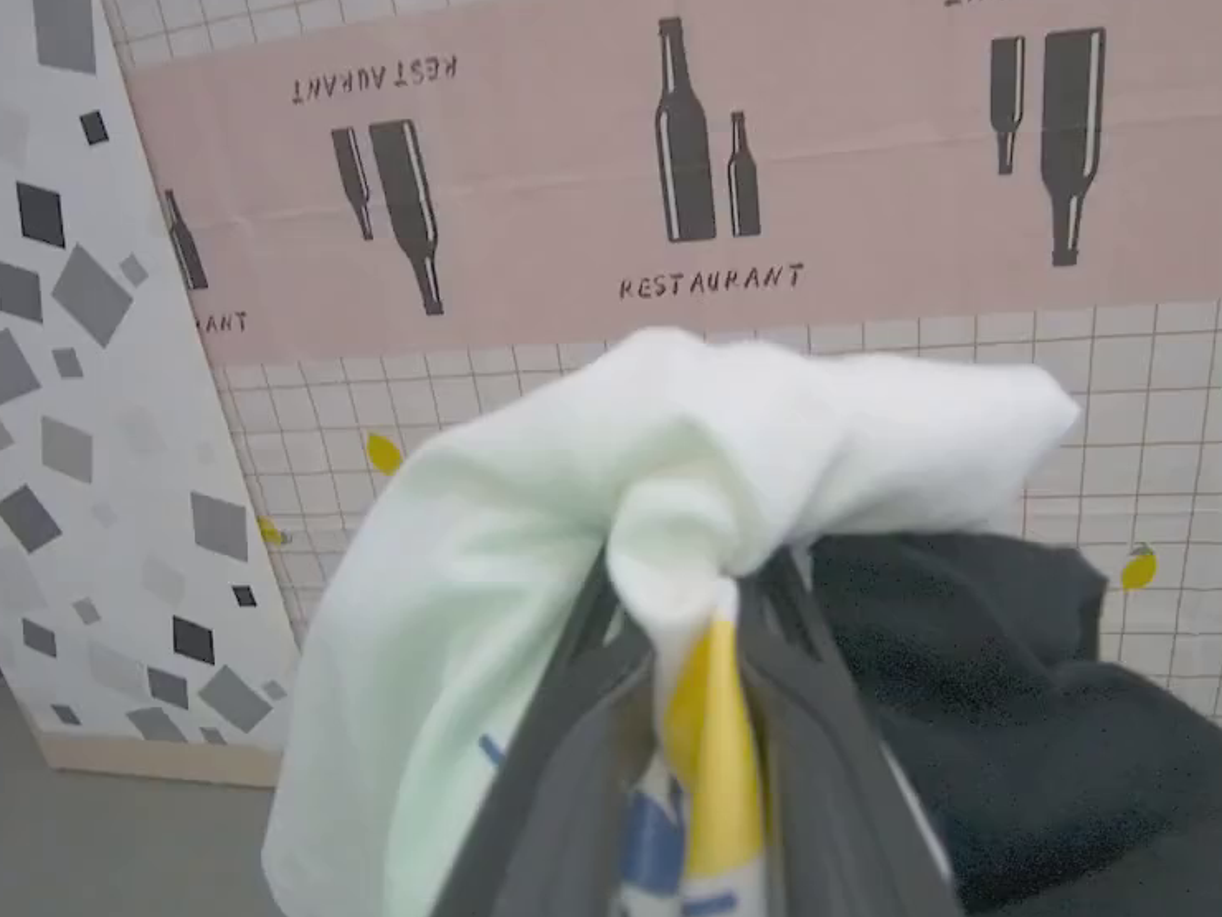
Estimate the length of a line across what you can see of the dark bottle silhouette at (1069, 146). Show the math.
Real span ≈ 18.4 cm
Opposite edges: (1064, 265), (1075, 31)
Span in the image = √((1075 - 1064)² + (265 - 31)²) = 234 px
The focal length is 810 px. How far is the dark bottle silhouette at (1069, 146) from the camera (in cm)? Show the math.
Distance from the camera = focal length · real span / span in the image = 810 · 18.4 / 234 = 63.7 cm
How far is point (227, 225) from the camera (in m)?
0.836
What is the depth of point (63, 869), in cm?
111.0
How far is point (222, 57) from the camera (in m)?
0.765
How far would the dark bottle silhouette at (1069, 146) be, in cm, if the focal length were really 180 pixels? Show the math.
Distance from the camera = focal length · real span / span in the image = 180 · 18.4 / 234 = 14.2 cm
